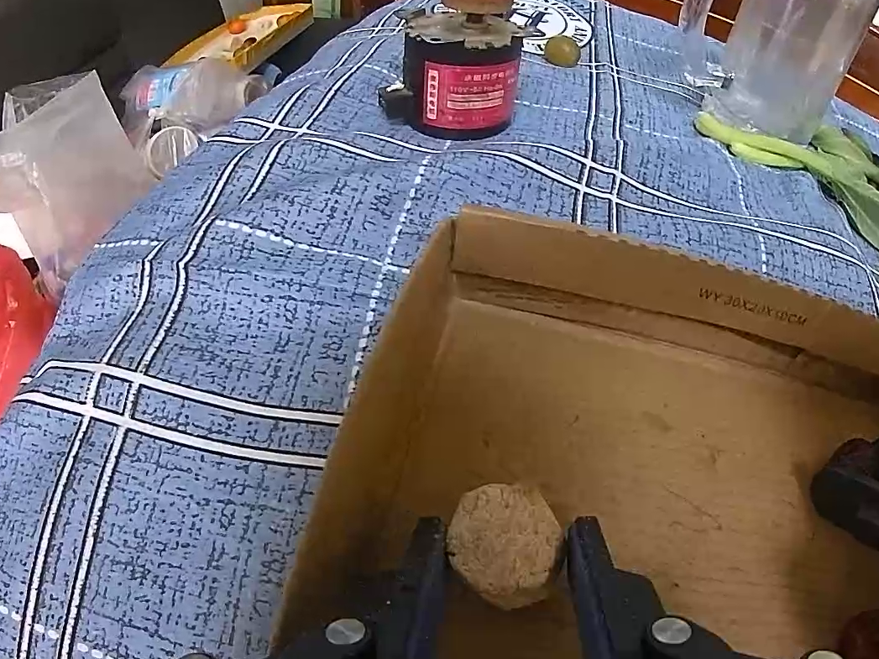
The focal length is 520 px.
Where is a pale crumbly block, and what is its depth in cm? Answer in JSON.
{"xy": [504, 546], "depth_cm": 11.4}
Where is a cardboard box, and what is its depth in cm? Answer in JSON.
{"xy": [377, 368], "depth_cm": 11.5}
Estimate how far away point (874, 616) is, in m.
0.117
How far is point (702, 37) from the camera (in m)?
0.227
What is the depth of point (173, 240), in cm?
16.2
